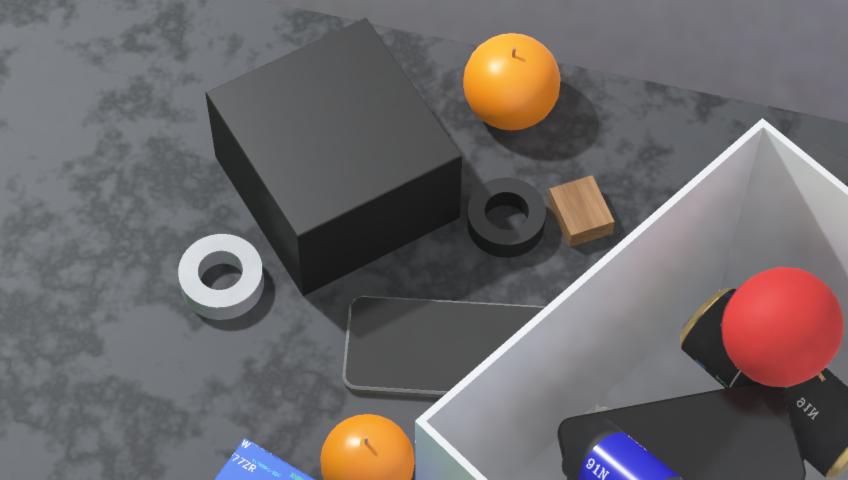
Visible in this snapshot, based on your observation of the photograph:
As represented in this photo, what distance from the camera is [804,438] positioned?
4.296 ft

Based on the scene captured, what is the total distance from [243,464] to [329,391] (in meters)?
0.232

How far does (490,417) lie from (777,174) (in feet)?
0.789

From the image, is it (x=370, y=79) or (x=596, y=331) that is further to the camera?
(x=370, y=79)

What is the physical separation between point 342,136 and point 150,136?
18.0cm

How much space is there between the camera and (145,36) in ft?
5.231

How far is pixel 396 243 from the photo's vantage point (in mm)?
1493

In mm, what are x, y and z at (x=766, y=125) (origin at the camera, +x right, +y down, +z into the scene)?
(214, -71, 1294)

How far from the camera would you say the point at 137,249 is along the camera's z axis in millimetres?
1501

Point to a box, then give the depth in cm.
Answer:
(335, 155), 143.9 cm

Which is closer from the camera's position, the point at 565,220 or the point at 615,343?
the point at 615,343

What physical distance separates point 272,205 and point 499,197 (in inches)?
6.97

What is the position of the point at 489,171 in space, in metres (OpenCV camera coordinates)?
(0.048, -0.051, 1.535)

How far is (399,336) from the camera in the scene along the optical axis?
1.457 meters

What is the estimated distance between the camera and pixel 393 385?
143.8 cm

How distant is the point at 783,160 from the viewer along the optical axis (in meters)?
1.300

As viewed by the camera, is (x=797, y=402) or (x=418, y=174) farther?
(x=418, y=174)

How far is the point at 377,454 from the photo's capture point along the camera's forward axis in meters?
1.360
